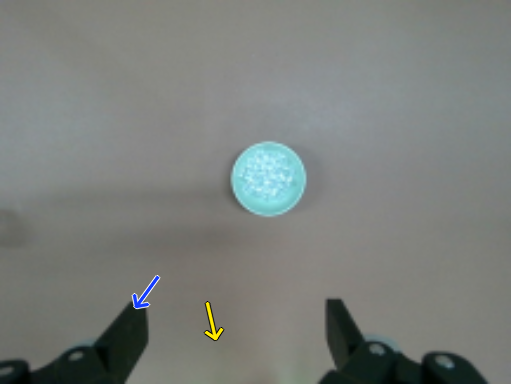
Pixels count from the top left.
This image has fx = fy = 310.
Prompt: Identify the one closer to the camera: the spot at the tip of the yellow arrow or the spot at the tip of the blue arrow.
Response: spot at the tip of the blue arrow

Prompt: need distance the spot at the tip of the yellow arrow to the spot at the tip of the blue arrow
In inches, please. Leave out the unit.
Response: 23.5

